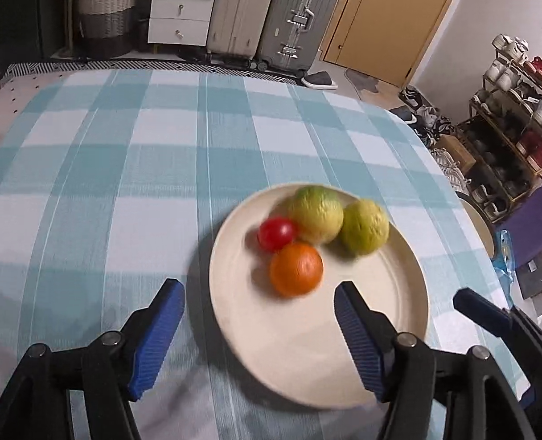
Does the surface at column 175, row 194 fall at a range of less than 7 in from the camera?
nope
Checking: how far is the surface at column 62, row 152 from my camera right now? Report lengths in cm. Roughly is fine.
Depth: 23 cm.
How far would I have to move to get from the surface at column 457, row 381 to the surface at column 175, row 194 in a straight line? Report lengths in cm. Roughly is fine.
I get 25 cm.
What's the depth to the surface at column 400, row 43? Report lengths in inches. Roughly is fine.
70 in or so.
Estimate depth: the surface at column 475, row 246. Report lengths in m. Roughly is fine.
Maybe 0.34 m.
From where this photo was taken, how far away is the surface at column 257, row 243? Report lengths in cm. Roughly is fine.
Estimated at 23 cm.
